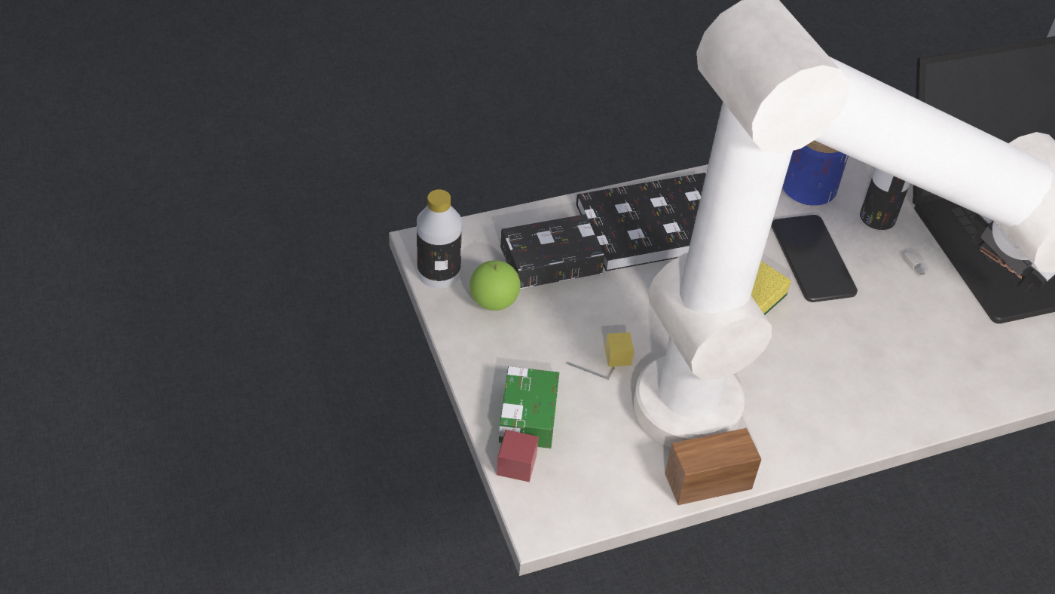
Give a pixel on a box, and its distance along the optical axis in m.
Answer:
(552, 250), 1.802 m

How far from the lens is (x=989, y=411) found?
1.701m

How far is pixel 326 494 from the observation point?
2.583 metres

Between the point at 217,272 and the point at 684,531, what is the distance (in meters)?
1.198

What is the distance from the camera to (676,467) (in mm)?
1562

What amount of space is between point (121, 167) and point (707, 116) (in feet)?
4.850

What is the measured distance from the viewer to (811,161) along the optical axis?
73.89 inches

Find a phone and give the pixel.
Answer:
[814, 258]

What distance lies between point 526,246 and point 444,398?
1.007 metres

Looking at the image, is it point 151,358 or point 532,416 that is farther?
point 151,358

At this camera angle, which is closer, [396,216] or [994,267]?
[994,267]

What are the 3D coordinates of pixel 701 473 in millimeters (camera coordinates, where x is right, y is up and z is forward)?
(204, -207, 1539)

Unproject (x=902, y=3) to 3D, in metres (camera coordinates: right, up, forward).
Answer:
(1.083, 0.848, 3.788)

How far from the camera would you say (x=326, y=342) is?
9.318ft

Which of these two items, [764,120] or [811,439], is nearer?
[764,120]

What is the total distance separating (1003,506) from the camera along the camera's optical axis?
8.676 ft

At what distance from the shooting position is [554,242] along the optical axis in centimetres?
181.3

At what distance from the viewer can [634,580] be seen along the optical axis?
2.490 metres

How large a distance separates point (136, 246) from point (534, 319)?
1537 mm
